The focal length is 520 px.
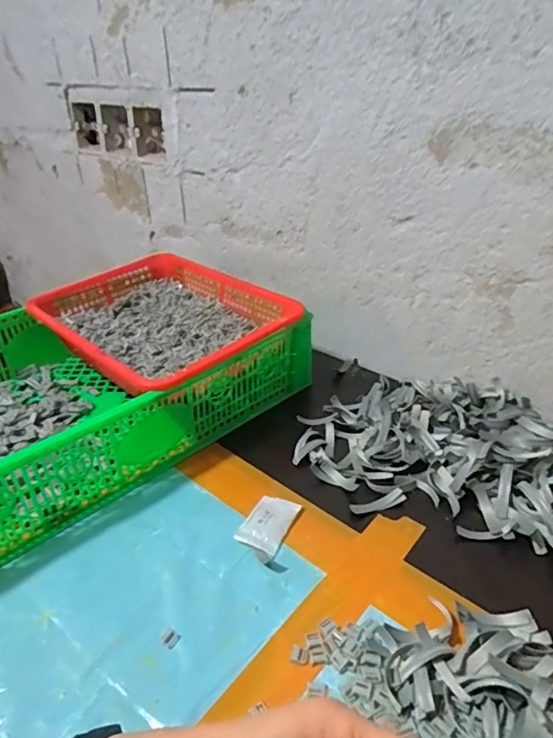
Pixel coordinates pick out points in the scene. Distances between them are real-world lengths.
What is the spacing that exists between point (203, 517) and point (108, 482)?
0.105 metres

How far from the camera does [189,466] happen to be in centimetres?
54.0

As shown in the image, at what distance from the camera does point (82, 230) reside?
116.1cm

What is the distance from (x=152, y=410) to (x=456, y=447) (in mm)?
308

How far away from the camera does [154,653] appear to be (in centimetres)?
36.3

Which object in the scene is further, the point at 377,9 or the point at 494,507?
the point at 377,9

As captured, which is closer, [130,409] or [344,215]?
[130,409]

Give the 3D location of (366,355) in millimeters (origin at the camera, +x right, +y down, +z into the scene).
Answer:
(124, -17, 715)

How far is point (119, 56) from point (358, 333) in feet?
1.777

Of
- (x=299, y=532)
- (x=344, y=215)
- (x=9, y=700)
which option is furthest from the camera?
(x=344, y=215)

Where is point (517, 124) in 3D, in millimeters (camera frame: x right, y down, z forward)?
(219, -222, 493)

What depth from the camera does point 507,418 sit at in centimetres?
53.5

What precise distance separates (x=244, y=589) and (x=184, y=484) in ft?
0.452

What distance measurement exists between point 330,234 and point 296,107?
0.152m

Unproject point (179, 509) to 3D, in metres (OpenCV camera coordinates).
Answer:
(-0.094, 0.135, 0.484)

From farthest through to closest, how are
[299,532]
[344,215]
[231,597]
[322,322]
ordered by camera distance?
[322,322], [344,215], [299,532], [231,597]

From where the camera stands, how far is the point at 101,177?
37.25 inches

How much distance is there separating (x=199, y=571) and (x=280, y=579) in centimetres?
6.8

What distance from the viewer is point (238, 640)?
1.219 feet

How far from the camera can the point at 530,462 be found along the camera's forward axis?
1.634 ft

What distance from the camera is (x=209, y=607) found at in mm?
397

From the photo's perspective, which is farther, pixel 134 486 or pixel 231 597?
pixel 134 486

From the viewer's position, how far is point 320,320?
2.418 feet
